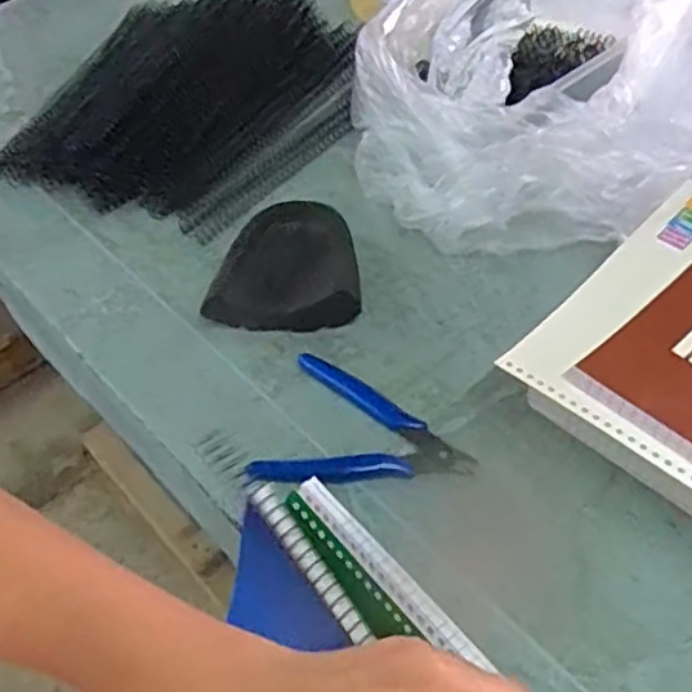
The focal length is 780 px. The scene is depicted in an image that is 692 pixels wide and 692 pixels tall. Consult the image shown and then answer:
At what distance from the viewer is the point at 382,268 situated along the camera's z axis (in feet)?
1.795

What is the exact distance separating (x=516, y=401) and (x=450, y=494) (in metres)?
0.076

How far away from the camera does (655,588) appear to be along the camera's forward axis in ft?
1.257

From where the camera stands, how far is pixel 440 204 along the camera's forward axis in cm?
52.9

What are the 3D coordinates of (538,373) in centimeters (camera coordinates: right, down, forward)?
(9.8, 1.4, 39.6)

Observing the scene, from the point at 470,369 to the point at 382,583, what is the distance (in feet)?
0.575

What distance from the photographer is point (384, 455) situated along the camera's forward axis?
17.28 inches

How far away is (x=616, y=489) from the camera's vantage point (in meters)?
0.420

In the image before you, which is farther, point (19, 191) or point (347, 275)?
point (19, 191)

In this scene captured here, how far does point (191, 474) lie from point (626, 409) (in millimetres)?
242

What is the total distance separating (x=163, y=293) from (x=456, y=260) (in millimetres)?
209

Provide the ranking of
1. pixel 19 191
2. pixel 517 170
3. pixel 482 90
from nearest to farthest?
pixel 517 170 < pixel 482 90 < pixel 19 191

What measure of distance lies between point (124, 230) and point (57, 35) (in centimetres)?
36.6

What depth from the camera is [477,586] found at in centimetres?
38.8

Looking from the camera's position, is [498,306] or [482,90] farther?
[482,90]

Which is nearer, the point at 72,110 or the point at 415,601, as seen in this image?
the point at 415,601

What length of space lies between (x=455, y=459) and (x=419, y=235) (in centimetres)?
19.0

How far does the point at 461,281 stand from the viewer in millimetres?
532

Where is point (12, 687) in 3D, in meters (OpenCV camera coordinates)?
(-0.551, 0.564, 1.277)

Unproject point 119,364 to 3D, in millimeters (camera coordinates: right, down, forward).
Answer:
(-150, 12, 512)

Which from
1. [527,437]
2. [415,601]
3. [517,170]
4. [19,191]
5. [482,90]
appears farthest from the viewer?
[19,191]

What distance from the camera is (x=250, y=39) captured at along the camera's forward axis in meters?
0.724

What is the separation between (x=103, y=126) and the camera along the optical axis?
65.2cm
